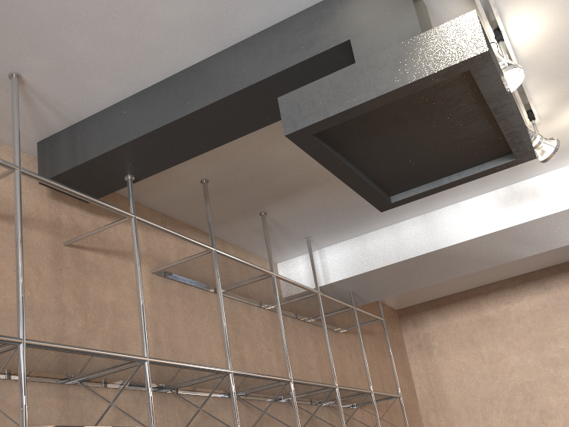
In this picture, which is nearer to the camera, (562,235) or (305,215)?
(305,215)

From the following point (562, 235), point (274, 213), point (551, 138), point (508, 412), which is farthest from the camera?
point (508, 412)

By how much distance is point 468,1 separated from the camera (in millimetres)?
2367

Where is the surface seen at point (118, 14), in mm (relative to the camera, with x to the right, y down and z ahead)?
(-519, -618, 2148)

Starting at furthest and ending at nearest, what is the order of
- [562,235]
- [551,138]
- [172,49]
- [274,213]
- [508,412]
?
[508,412], [562,235], [274,213], [551,138], [172,49]

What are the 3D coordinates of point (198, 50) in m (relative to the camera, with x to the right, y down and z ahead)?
(-0.30, -0.56, 2.37)

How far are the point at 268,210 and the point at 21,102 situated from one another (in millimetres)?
1561

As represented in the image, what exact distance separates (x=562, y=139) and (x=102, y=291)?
241 centimetres

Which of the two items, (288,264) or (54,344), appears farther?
(288,264)

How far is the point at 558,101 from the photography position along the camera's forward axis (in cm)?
313

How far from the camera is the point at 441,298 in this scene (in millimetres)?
6517

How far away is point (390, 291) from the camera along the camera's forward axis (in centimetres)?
478

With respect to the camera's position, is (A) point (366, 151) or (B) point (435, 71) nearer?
(B) point (435, 71)

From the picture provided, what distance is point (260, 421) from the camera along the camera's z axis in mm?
3713

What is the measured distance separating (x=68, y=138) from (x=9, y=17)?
0.65 meters

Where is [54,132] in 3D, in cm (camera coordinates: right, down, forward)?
(-90, -32, 269)

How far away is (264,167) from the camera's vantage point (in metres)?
3.25

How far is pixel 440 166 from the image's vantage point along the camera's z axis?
2269 mm

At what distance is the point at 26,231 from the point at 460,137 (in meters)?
1.67

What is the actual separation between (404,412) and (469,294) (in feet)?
6.54

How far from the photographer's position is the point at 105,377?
2.76m

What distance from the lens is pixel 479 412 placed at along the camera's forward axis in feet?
19.9

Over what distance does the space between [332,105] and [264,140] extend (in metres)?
1.22
